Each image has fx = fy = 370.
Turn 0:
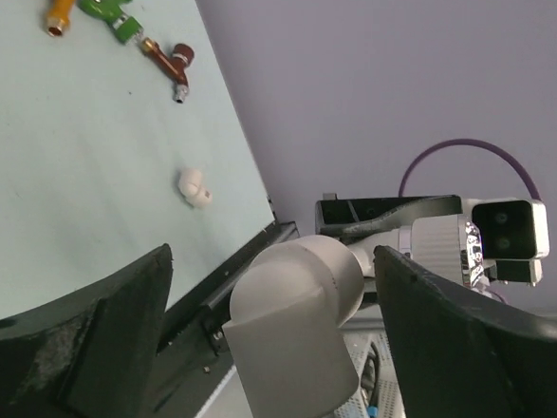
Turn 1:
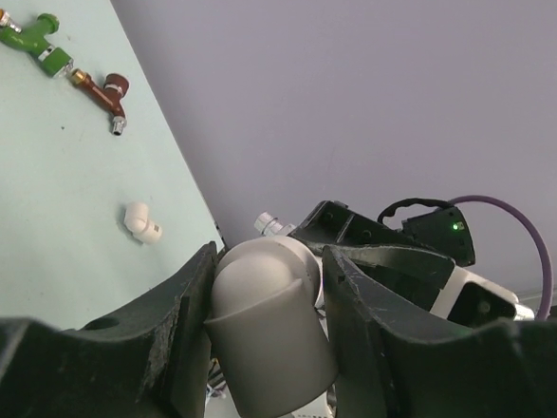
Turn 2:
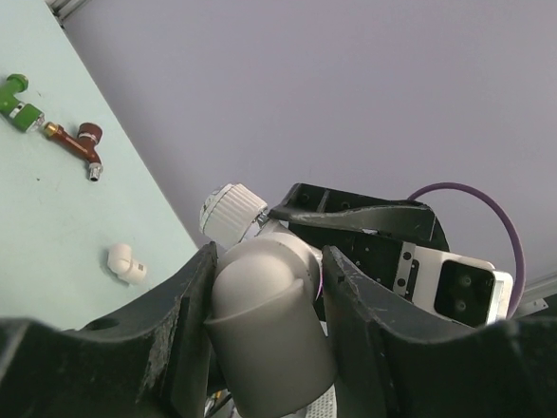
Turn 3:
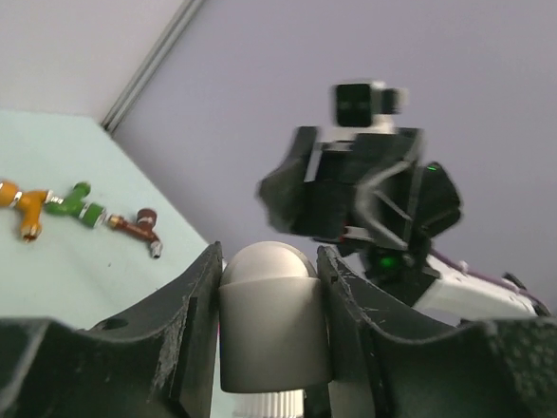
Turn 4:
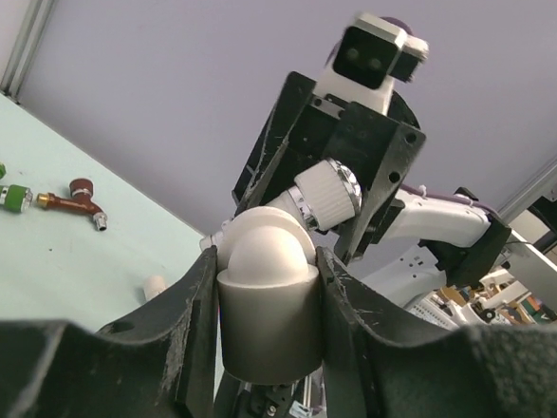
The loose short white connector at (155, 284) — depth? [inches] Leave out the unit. 23.0
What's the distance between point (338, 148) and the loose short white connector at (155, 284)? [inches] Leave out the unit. 16.7
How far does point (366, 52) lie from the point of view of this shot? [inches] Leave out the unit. 10.5
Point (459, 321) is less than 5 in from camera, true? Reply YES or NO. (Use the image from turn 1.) NO
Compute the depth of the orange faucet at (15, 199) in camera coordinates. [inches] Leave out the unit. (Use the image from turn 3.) 21.2
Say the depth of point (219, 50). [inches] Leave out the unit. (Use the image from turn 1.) 30.6
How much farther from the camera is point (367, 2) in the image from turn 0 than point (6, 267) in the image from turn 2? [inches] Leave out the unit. 10.3
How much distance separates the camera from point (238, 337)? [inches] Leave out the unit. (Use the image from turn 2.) 4.5
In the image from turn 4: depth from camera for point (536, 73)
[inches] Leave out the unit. 27.5
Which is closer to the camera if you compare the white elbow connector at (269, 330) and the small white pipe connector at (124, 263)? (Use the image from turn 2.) white elbow connector
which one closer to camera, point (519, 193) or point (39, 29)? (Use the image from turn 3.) point (39, 29)
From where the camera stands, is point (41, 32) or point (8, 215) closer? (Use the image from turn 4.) point (8, 215)
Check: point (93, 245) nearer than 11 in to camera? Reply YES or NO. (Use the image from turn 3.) NO
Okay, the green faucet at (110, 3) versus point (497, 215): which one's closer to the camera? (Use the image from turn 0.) point (497, 215)
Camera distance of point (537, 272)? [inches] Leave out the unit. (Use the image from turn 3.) 29.2
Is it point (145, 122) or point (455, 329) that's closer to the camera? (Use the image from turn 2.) point (455, 329)
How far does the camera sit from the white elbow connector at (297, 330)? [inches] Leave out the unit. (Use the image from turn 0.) 4.3
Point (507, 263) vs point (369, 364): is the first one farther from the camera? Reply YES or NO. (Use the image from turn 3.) YES
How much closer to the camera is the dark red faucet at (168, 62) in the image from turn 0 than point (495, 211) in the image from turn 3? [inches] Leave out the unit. 4.6
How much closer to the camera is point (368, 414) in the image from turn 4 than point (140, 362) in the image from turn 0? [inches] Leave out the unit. 1.8
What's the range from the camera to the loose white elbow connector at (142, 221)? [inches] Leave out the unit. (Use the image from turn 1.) 22.6
